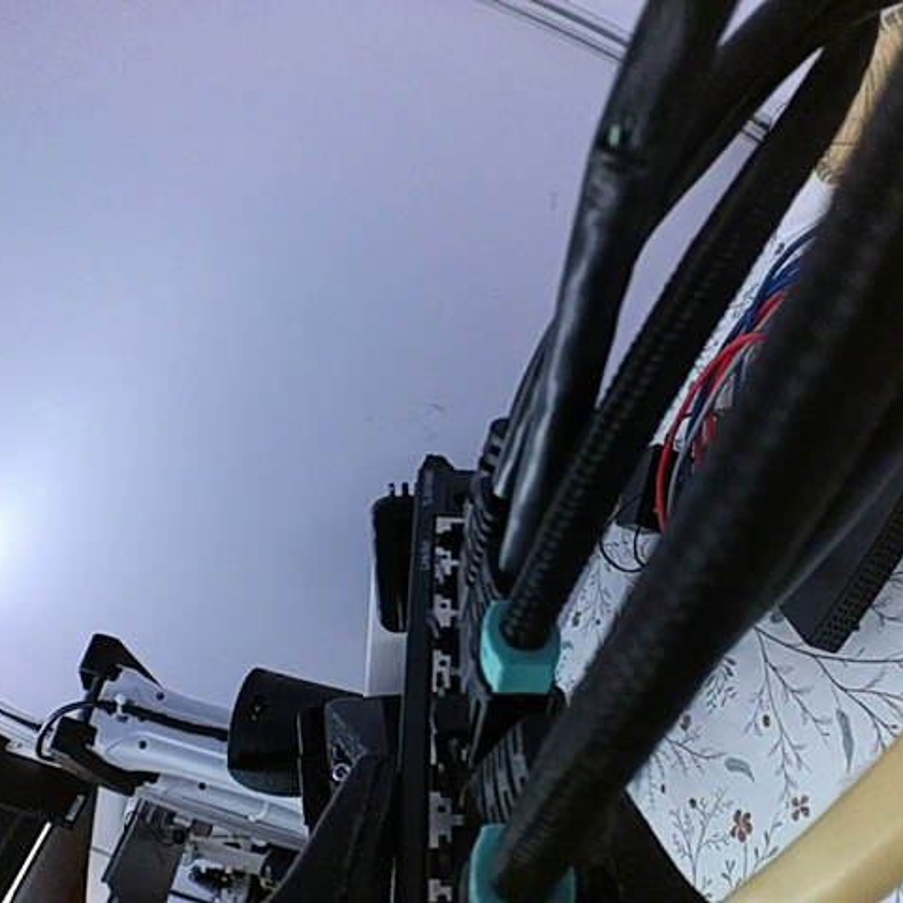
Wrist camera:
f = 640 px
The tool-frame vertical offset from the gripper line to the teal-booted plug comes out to 3.3 centimetres up.
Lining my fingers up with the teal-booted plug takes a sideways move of 0.4 centimetres right.
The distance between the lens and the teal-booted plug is 7.4 centimetres.
